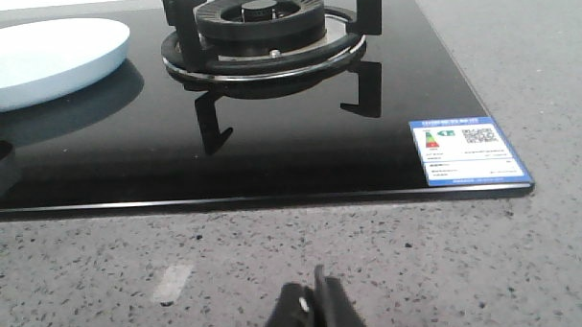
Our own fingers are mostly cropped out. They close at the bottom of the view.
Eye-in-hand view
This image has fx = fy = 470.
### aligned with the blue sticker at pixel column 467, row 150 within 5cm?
No.

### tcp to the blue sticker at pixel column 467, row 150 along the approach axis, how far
13.7cm.

